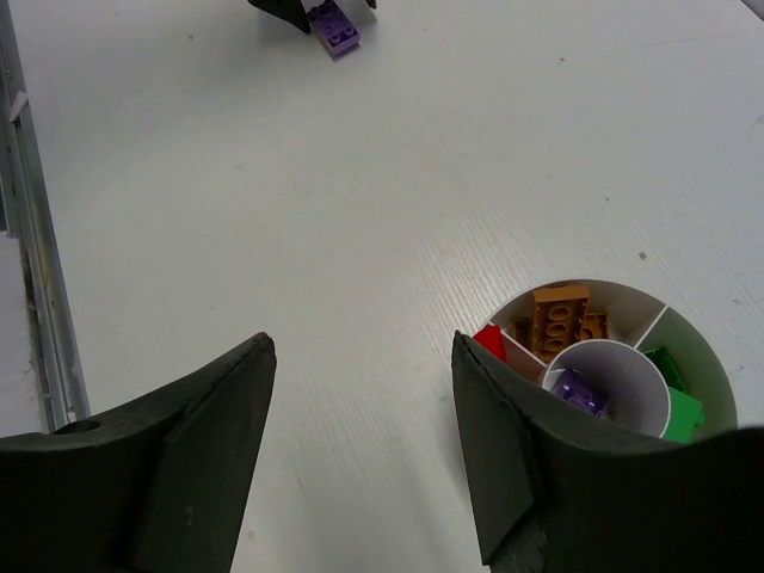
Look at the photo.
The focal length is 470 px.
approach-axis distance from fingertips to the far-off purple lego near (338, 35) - 0.421 m
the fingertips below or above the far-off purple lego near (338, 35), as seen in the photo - below
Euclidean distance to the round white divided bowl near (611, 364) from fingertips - 0.178 m
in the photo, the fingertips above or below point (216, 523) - above
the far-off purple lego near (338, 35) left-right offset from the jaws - 0.041 m left
